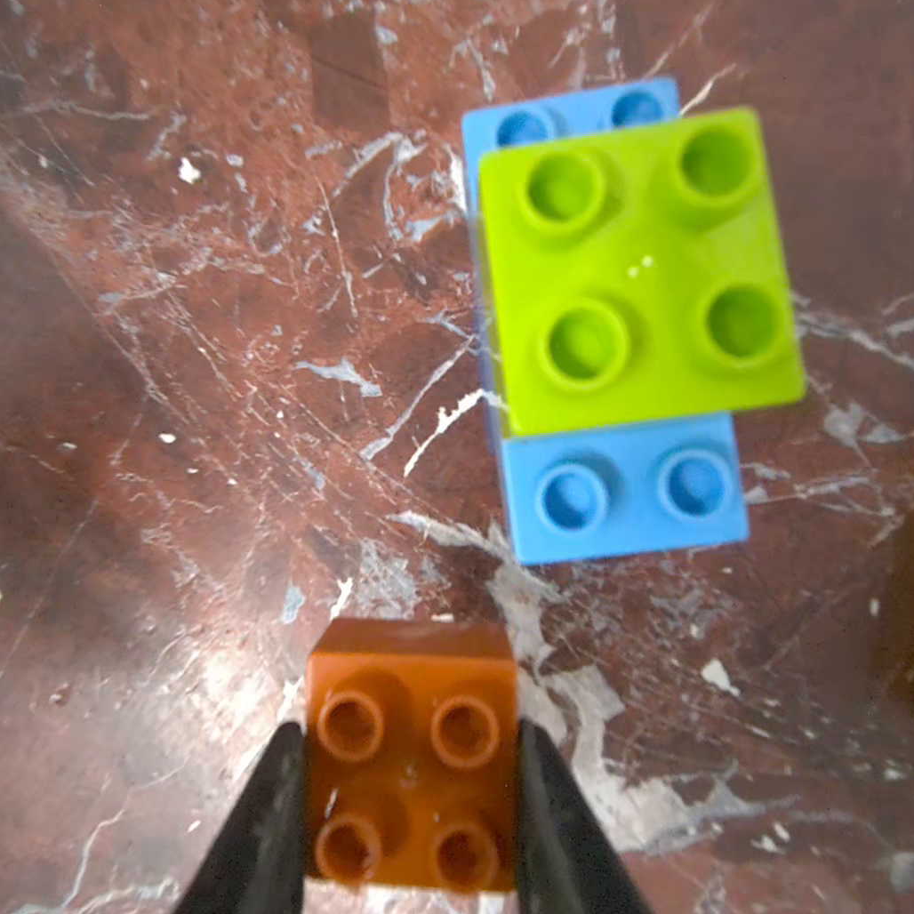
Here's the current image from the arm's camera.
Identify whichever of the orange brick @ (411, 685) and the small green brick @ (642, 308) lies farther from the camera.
the orange brick
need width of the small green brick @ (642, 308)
roughly 3.2 centimetres
